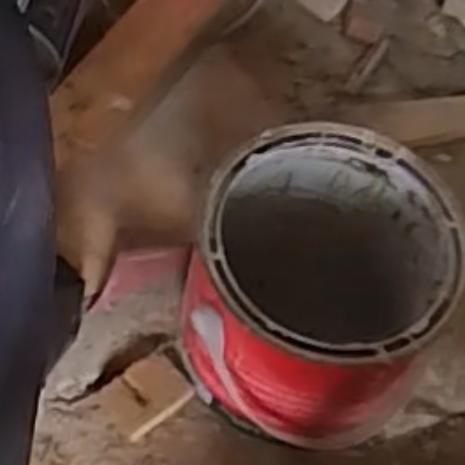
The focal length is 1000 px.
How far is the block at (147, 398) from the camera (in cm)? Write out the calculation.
Opposite edges: (110, 423), (179, 369)
True size ≈ 5.8 cm
Apparent size = √((179 − 110)² + (423 − 369)²) = 88 px
Depth = focal length × true size ÷ apparent size = 1000 × 5.8 ÷ 88 = 65.9 cm
